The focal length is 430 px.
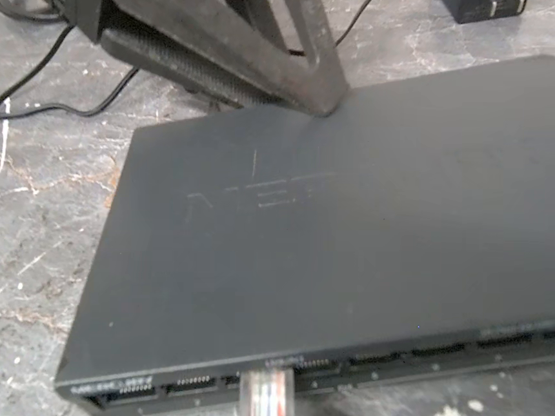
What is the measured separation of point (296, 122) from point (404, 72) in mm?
84

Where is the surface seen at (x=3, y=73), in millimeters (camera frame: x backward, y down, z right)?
(-275, -81, -176)

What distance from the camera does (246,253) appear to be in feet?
0.37

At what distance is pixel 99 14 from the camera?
0.14 m

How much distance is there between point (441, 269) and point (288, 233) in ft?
0.13

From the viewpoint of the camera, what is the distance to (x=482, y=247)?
104mm

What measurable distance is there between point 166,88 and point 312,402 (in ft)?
0.57

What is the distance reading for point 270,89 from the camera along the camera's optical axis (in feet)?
0.48

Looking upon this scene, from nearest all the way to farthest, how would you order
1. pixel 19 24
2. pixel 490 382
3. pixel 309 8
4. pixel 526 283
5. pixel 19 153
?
pixel 526 283 < pixel 490 382 < pixel 309 8 < pixel 19 153 < pixel 19 24

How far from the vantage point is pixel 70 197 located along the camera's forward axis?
187 millimetres

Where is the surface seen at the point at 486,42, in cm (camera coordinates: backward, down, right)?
(-21.9, -7.8, 10.4)

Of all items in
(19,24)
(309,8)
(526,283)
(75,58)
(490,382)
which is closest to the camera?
(526,283)

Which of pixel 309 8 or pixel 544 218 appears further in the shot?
pixel 309 8

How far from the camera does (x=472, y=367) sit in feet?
0.36

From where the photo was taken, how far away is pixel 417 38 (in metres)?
0.23

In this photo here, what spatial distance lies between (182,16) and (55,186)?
0.11m

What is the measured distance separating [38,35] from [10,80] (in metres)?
0.06

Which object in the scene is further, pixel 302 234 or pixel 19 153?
pixel 19 153

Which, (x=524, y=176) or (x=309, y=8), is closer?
(x=524, y=176)

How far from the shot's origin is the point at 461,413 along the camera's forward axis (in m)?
0.11

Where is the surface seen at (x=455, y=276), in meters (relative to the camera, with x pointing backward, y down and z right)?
(-0.098, 0.014, 0.040)

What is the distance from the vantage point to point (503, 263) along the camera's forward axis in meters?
0.10

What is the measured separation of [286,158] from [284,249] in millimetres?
40
